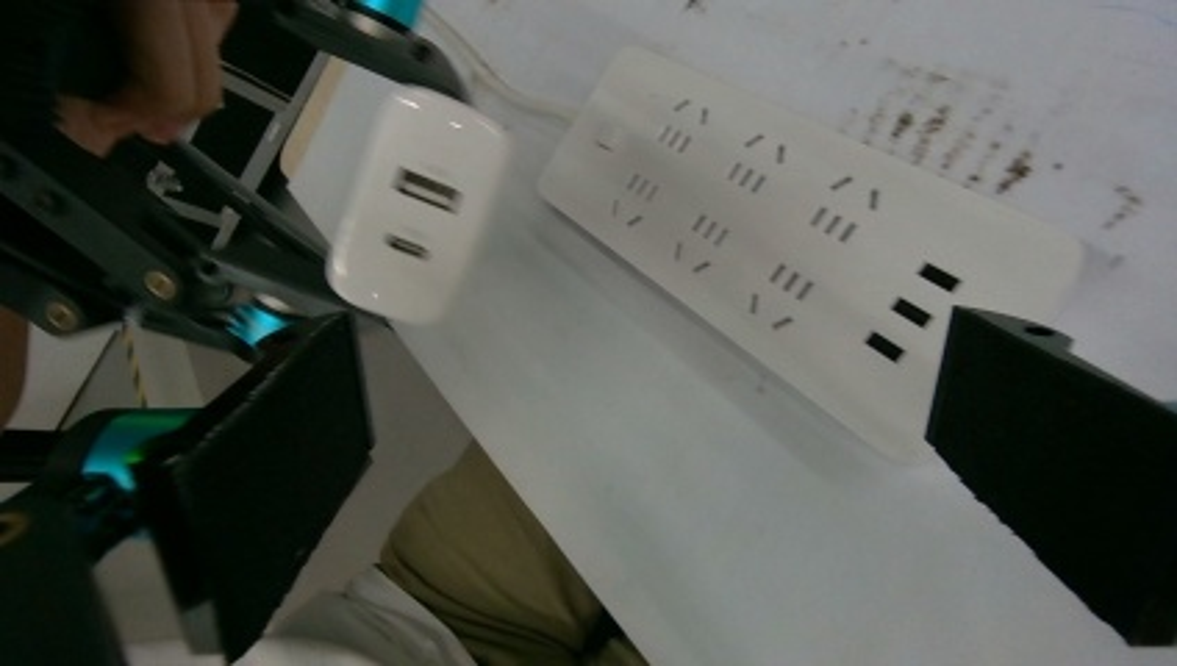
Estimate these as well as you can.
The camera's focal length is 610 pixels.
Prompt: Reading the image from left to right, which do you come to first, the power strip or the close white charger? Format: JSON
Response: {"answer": "the close white charger"}

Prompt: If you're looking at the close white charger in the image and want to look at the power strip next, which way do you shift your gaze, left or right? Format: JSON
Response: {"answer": "right"}

